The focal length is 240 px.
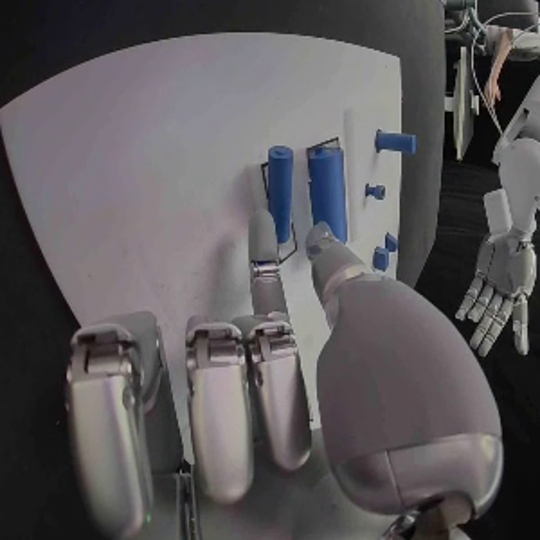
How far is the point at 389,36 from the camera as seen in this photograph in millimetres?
240

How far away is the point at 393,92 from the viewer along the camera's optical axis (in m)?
0.259

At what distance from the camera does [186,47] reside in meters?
0.105

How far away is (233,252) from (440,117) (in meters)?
0.638

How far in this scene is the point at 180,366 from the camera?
0.139m

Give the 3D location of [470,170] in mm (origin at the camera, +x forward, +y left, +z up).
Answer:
(1815, -1972, 866)

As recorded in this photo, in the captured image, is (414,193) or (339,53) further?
(414,193)

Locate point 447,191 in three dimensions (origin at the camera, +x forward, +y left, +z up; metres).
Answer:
(1.619, -1.444, 0.558)

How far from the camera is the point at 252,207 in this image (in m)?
0.156

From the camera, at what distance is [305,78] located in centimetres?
16.2

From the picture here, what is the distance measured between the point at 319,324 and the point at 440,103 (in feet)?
1.914

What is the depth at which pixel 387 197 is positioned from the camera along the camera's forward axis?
0.297 metres

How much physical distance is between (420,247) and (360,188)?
1.328 ft

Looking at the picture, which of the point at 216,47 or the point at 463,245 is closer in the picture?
the point at 216,47

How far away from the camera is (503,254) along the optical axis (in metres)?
0.258

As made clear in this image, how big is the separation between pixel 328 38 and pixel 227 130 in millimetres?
125

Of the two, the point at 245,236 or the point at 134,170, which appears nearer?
the point at 134,170
